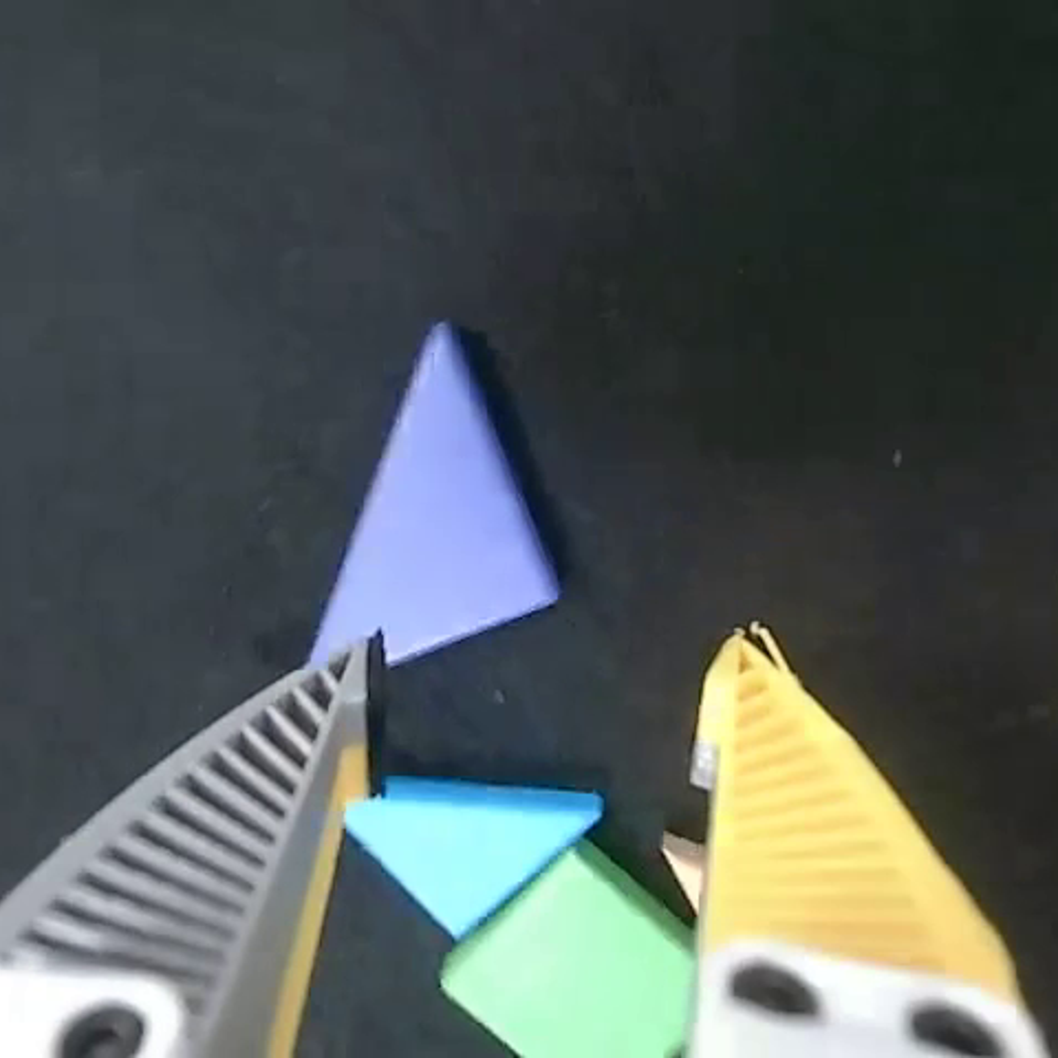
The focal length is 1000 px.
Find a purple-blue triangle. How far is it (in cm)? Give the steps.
Pixel: (448, 519)
Edges: (370, 486), (564, 558)
Size in pixels = √((564 − 370)² + (558 − 486)²) = 207 px
True size ≈ 3.3 cm
Distance = focal length × true size ÷ size in pixels = 1000 × 3.3 ÷ 207 = 15.9 cm
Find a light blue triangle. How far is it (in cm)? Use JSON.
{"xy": [463, 843], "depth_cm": 16.0}
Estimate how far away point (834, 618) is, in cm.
15.3
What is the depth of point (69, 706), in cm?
17.9
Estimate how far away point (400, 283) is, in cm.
15.8
